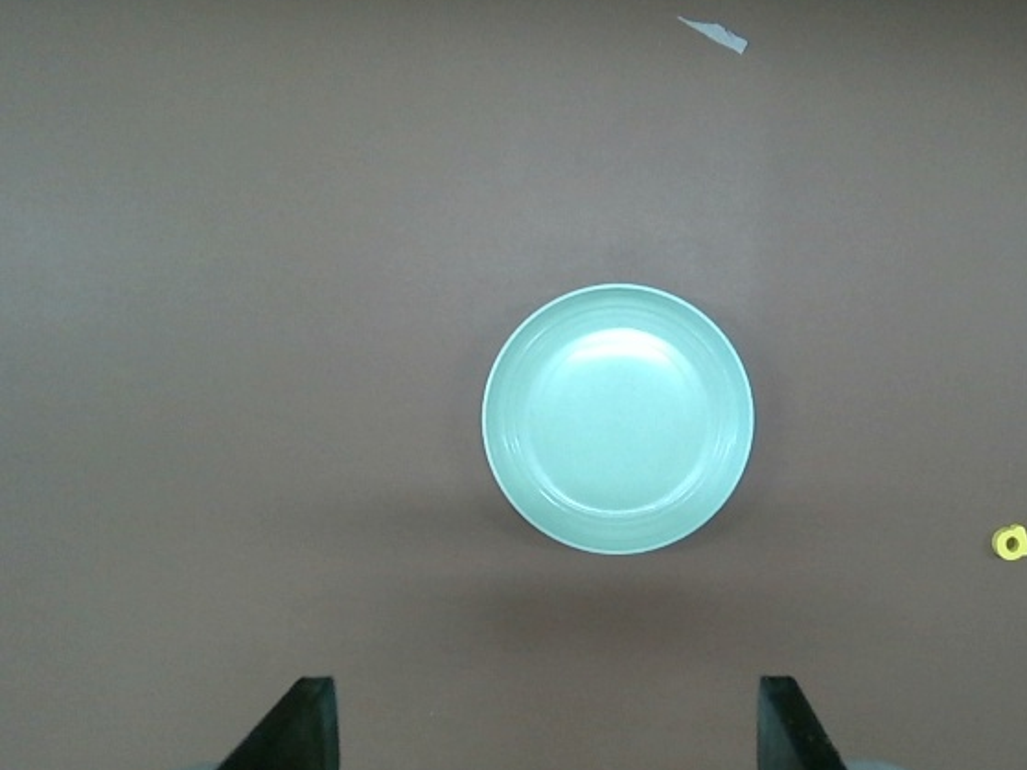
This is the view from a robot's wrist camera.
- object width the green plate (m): 0.20
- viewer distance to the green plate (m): 0.54
